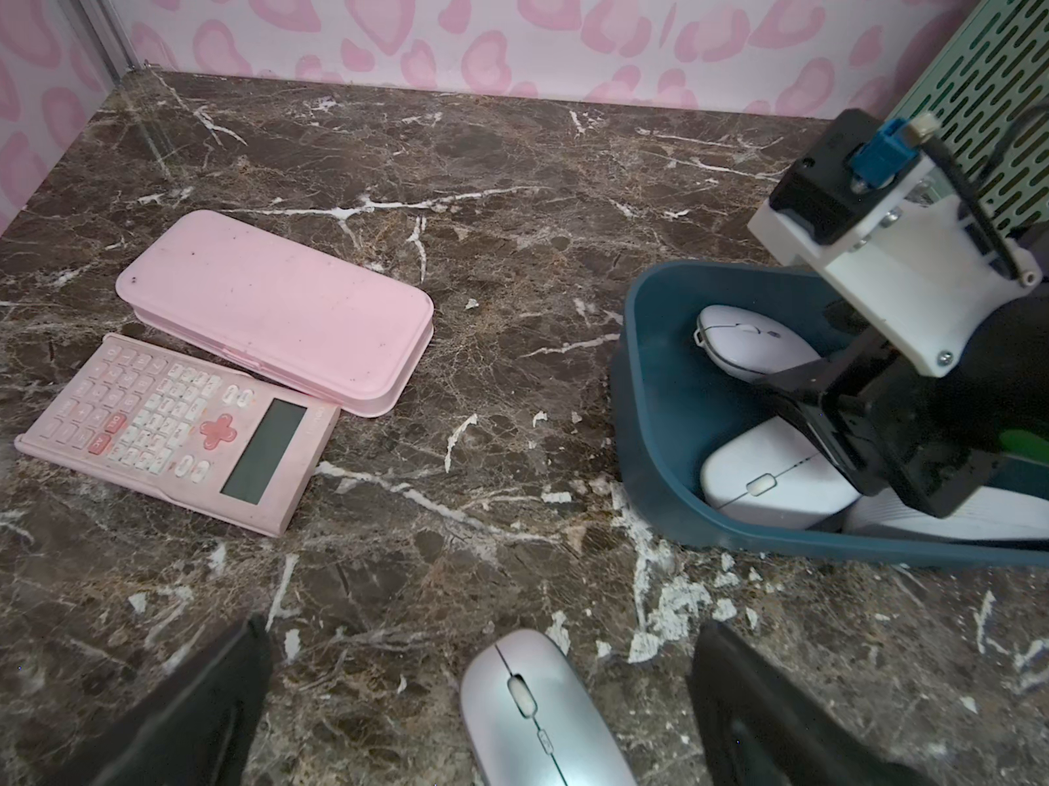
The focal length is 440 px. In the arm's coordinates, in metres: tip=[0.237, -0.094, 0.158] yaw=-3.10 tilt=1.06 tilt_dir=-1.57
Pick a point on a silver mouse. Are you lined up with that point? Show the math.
Silver mouse: at (534, 715)
Where the gripper would land if lowered straight down: (453, 676)
Error right in the picture ≈ 0.035 m
Error up in the picture ≈ -0.014 m
Picture right, in the arm's axes = (cos(yaw), sin(yaw)) = (cos(-3.10), sin(-3.10)) = (-0.999, -0.042)
Picture up, in the arm's axes = (-sin(yaw), cos(yaw)) = (0.042, -0.999)
Move = error right × picture right + error up × picture up = 0.035 × (-0.999, -0.042) + (-0.014) × (0.042, -0.999) = (-0.036, 0.013) m
New position = tip + move = (0.237, -0.094) + (-0.036, 0.013) = (0.201, -0.081) m
Distance to move = √((-0.036)² + 0.013²) = 0.038 m
Lined up (within 0.02 m)? 0.038 ≥ 0.02, so no
